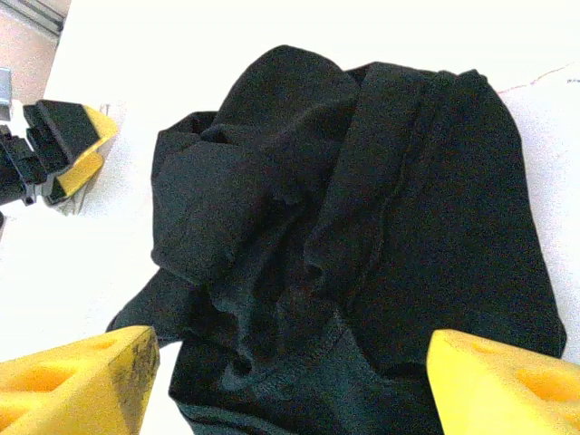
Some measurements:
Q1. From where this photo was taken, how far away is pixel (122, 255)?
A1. 38.6 cm

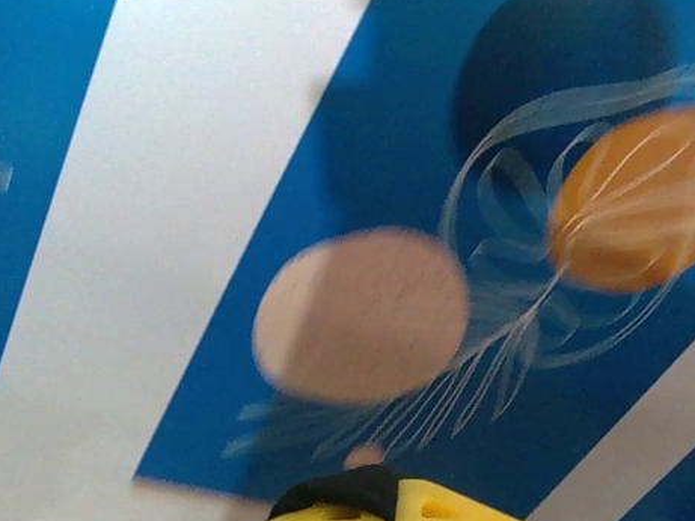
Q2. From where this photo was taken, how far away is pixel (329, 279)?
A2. 44.4 cm

